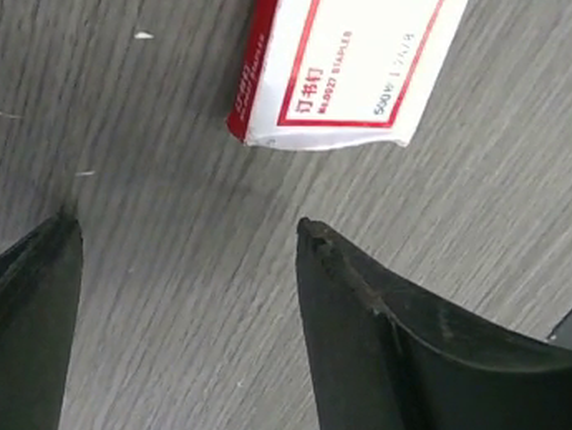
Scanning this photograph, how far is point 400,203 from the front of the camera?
0.578 feet

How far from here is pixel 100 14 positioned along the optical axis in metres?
0.116

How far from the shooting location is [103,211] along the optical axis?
14.7 centimetres

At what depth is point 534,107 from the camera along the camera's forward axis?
0.168m

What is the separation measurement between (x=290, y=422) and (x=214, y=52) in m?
0.148

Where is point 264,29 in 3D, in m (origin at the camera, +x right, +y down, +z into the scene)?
(-0.004, -0.035, 0.120)

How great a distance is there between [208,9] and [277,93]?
0.021m

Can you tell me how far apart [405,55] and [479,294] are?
0.353 feet

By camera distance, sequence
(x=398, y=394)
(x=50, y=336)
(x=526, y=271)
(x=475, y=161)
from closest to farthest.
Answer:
(x=398, y=394) → (x=50, y=336) → (x=475, y=161) → (x=526, y=271)

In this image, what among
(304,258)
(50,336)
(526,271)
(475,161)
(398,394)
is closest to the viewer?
(398,394)

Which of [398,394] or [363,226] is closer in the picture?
[398,394]

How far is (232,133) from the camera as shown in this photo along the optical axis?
0.137m

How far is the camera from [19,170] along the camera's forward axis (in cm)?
13.3

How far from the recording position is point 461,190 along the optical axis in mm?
180

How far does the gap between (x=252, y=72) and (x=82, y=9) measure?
3.5 centimetres

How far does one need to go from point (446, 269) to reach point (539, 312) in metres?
0.051

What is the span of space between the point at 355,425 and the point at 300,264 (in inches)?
1.83

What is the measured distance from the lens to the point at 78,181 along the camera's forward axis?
5.49 inches

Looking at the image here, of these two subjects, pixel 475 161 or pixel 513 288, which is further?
pixel 513 288

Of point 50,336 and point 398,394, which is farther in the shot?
point 50,336

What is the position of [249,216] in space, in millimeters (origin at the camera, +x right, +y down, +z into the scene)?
(-9, 0, 163)

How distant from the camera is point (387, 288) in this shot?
103 millimetres

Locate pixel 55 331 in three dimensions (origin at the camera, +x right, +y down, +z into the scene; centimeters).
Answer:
(-4.3, 2.2, 11.9)
